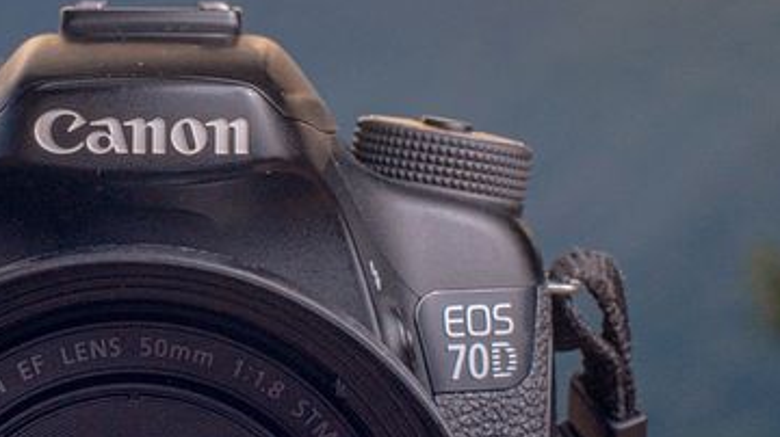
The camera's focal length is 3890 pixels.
Question: Estimate how far from the lens the control dial at x=445, y=156 is.
Answer: Roughly 50.4 centimeters.

Question: What is the direct line distance between the spot at x=263, y=202 and the control dial at x=445, y=156?
Answer: 4.6 centimeters

Question: Compute the norm of the vector from the spot at x=146, y=76 to the spot at x=241, y=130.
Answer: Roughly 1.4 centimeters.

Question: Find the distance between the spot at x=263, y=202 and the camera.
Answer: 46.7 centimeters.

Question: What's the depth to the spot at x=146, y=76?
Answer: Close to 47.3 centimeters.

Question: Less than 100 centimeters between the lens and the spot at x=241, y=130? (yes/no)
Answer: Yes.

